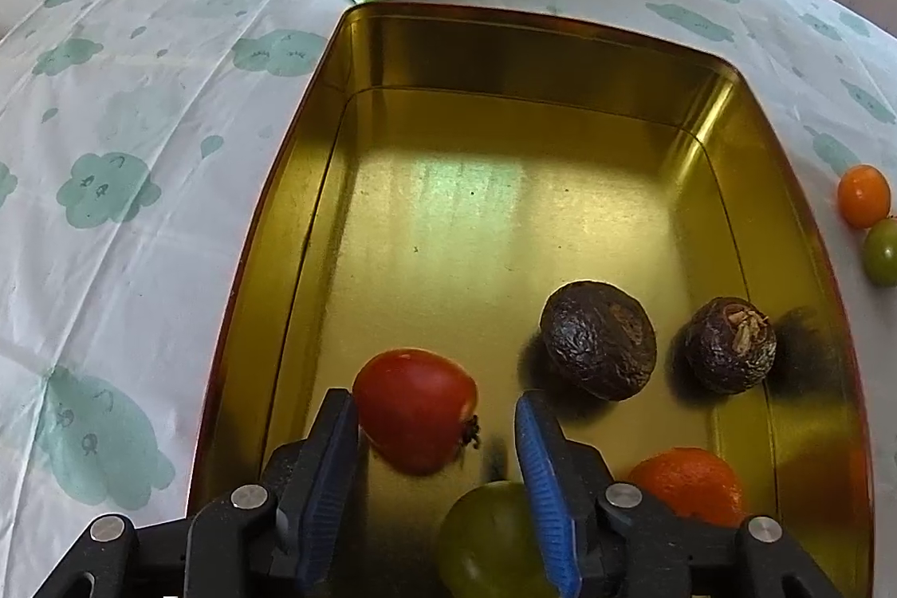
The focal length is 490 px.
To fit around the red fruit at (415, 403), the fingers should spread 30 millimeters.
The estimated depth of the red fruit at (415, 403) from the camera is 115 millimeters.
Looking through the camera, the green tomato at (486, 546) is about 100 millimeters away.
